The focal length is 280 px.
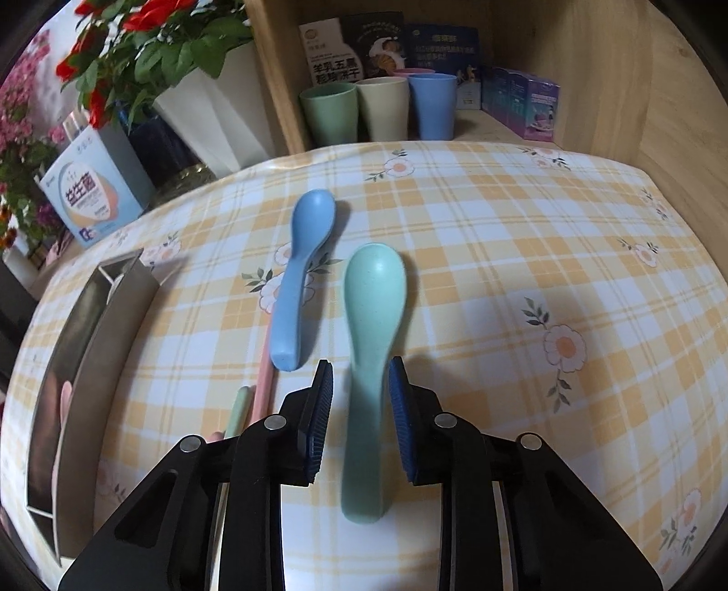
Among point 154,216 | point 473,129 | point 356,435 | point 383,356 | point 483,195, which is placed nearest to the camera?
point 356,435

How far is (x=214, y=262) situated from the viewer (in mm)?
219

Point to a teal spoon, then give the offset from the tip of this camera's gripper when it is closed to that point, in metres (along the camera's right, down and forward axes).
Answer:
(371, 336), offset (0.005, -0.019, 0.017)

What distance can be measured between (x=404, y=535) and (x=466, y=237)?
0.19m

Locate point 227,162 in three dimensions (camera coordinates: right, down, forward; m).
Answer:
(-0.173, -0.183, 0.308)

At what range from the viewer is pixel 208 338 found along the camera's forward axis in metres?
0.17

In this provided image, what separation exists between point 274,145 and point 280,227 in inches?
6.59

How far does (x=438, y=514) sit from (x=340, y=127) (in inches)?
14.68

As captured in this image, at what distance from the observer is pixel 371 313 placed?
0.506 feet

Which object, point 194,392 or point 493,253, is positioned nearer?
point 194,392

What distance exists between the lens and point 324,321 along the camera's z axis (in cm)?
16.5

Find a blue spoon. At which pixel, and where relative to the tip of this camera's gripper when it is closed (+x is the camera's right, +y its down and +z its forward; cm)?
[302,272], offset (-3.5, -5.4, 3.7)

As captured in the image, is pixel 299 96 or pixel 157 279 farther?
pixel 299 96

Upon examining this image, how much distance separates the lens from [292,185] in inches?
10.54

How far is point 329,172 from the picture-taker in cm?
27.0

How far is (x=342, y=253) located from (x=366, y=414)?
0.382 feet

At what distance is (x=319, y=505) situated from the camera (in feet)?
0.34

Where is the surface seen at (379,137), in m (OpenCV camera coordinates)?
(0.028, -0.222, 0.333)

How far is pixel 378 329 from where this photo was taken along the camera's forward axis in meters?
0.15
